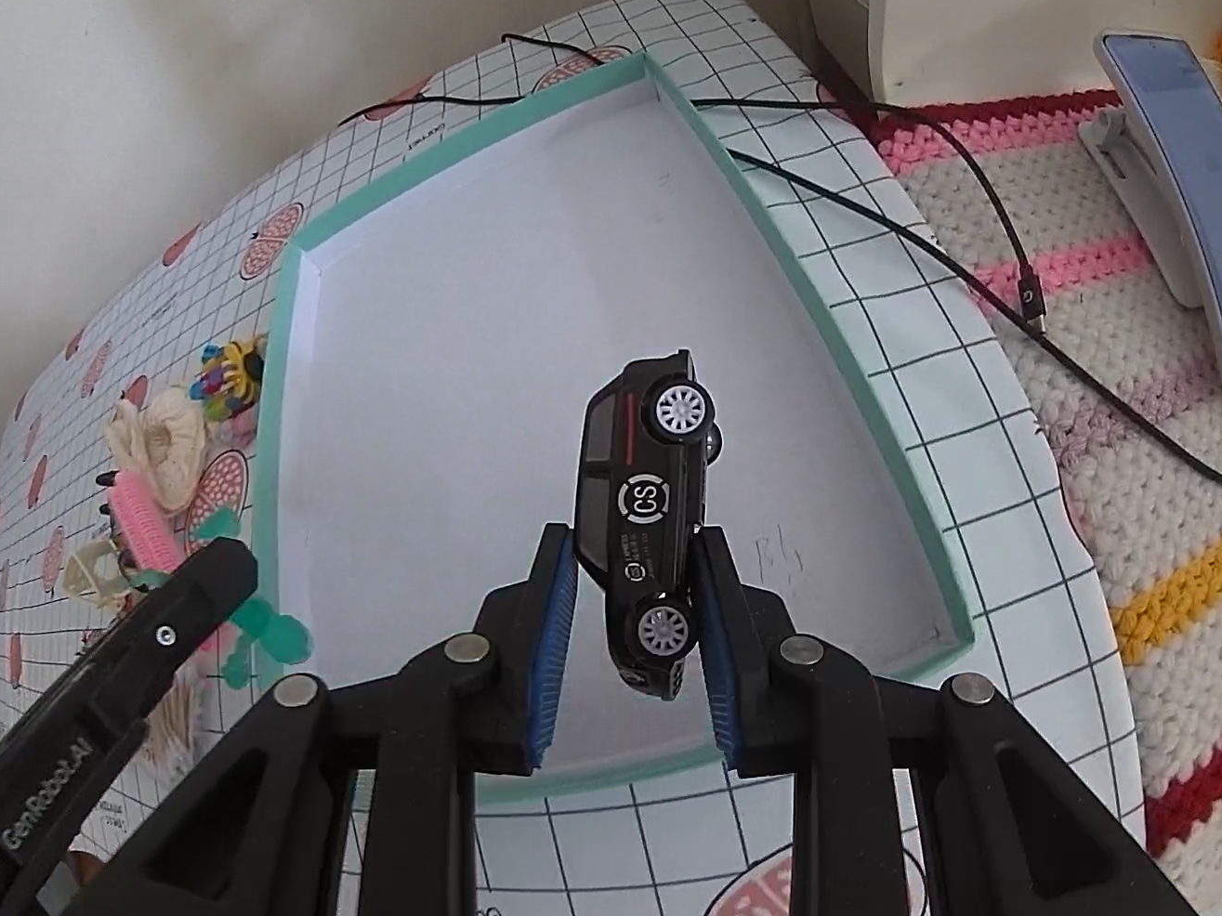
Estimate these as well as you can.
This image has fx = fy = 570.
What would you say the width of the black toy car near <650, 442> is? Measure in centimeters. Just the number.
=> 2.5
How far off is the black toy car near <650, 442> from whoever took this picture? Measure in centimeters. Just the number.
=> 11.2
